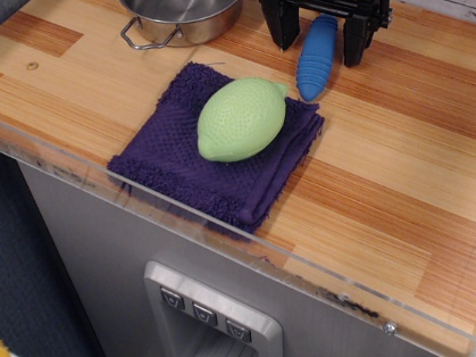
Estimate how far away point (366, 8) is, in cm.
46.0
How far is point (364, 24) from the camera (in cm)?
45.8
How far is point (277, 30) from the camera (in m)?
0.501
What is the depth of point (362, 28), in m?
0.461
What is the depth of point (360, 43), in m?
0.472
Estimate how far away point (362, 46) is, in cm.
47.4
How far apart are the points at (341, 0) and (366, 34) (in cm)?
3.0
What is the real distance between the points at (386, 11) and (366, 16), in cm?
1.6
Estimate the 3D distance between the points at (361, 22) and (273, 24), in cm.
7.2
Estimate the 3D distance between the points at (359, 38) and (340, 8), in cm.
2.4
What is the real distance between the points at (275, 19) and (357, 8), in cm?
6.4
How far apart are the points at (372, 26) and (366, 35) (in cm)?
1.0
